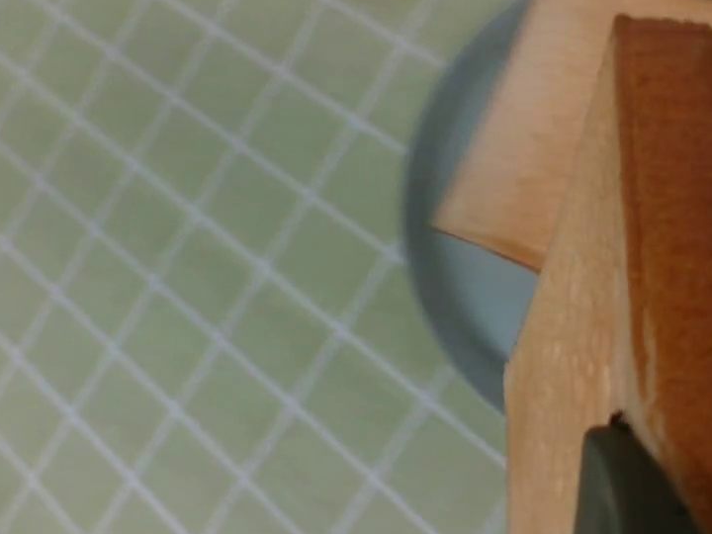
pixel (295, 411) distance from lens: 15.3 inches
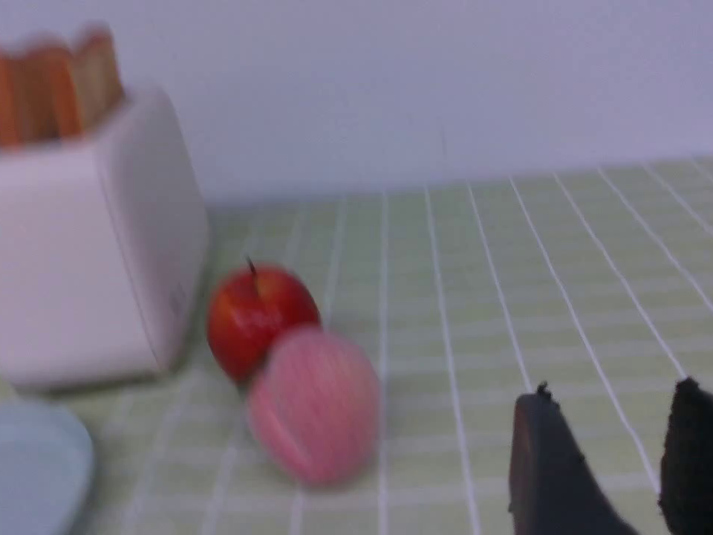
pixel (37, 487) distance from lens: 16.1 inches
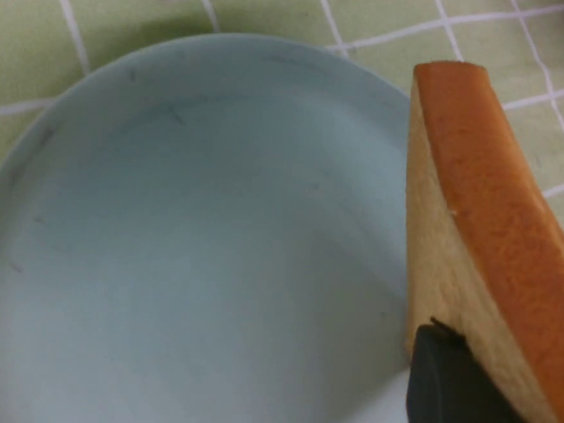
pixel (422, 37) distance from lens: 9.8 inches
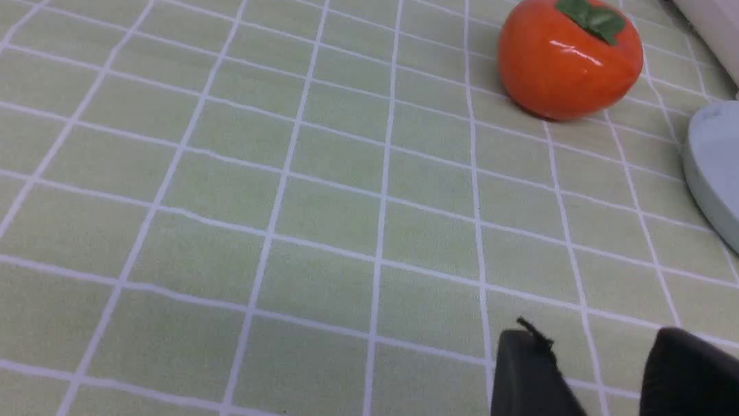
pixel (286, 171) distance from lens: 11.0 inches
